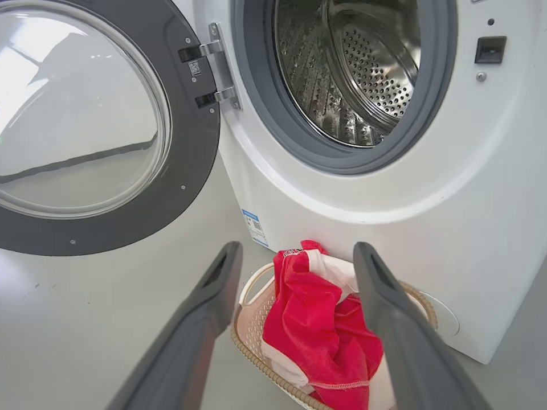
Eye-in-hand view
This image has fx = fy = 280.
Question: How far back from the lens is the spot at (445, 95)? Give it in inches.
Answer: 11.1 in

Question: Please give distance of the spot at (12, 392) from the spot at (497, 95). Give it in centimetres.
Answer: 102.5 cm

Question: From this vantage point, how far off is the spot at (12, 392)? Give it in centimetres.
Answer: 61.9 cm

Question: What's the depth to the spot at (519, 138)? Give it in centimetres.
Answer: 23.5 cm

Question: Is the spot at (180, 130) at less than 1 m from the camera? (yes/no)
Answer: yes

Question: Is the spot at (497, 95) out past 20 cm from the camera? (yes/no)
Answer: yes

